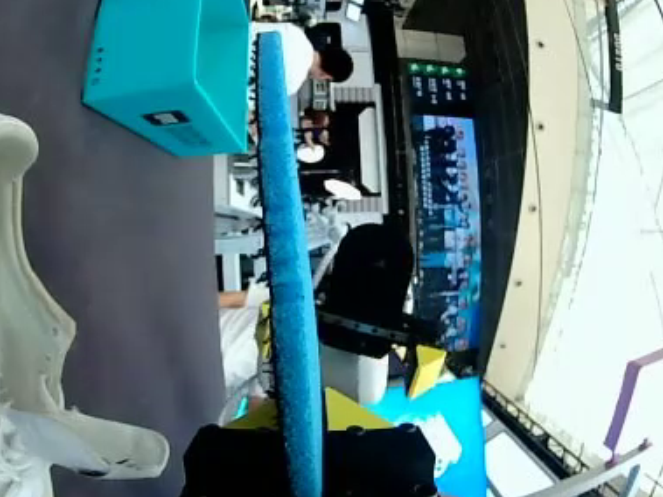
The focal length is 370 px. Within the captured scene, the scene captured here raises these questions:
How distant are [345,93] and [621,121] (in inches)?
203.51

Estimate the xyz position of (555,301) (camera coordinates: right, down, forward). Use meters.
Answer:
(3.552, 0.838, 5.058)

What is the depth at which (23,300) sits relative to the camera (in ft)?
0.501

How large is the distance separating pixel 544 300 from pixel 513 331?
0.877 m

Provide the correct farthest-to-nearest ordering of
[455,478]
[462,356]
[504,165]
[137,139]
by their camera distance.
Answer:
1. [462,356]
2. [504,165]
3. [455,478]
4. [137,139]

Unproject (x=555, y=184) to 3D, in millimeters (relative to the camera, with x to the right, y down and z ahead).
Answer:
(3516, -992, 4985)

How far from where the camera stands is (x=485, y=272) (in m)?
6.577

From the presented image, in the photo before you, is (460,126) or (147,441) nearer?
(147,441)

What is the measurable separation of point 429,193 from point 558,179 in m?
2.507

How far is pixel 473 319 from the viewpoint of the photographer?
669.8cm

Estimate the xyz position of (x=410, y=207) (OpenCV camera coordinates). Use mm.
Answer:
(1492, -775, 6885)

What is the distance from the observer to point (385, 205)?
7.253 metres

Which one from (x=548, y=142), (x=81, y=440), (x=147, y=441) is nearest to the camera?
(x=81, y=440)

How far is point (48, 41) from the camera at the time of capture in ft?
0.776

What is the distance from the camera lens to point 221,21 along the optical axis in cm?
64.5

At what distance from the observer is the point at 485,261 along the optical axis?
654.9 centimetres

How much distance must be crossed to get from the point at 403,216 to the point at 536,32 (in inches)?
166.41

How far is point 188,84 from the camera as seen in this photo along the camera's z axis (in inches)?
13.11

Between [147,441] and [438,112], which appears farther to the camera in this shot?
[438,112]

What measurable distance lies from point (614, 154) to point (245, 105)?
543.1 centimetres

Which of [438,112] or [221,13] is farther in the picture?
[438,112]

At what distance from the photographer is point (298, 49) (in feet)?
4.990

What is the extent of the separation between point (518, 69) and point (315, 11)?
4.274 meters
